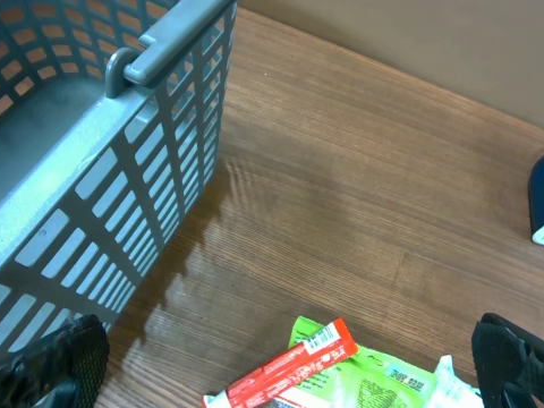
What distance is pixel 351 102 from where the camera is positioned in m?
0.52

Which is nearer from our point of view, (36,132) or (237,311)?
(237,311)

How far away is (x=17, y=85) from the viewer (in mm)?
464

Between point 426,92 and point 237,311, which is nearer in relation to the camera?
point 237,311

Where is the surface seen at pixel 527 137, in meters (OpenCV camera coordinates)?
(0.377, -0.098, 0.518)

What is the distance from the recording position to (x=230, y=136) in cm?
47.4

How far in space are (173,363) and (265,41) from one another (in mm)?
451

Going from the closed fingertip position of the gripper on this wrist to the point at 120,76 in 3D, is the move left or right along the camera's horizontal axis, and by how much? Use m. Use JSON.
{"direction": "left", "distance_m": 0.071}

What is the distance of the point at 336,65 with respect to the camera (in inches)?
21.45

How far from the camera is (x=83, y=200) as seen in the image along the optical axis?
0.18 metres

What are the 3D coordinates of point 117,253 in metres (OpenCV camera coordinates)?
(-0.105, 0.033, 0.255)

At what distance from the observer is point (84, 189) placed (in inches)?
7.07

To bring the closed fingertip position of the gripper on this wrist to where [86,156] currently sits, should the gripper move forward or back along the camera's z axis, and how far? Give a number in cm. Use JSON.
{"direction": "forward", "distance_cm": 6.0}

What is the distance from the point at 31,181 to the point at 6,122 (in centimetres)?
36.1

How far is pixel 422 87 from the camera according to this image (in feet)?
1.77

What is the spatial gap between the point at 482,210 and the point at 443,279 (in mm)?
116

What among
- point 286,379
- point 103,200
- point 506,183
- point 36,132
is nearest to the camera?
point 103,200

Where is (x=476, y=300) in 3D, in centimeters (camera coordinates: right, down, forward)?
(23.5, 11.1, 40.7)

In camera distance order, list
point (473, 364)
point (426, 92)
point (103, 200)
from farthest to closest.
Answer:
1. point (426, 92)
2. point (473, 364)
3. point (103, 200)

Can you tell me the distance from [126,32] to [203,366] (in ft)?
1.09

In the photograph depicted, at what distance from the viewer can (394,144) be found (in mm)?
491

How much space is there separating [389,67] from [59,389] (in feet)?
1.90

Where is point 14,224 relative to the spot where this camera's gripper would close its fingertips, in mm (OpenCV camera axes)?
(-99, -26, 45)

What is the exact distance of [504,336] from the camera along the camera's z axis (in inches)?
3.12

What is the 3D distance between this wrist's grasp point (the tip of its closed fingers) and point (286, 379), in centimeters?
26.7

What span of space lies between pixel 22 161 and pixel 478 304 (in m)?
0.53

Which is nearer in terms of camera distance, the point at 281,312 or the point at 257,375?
the point at 257,375
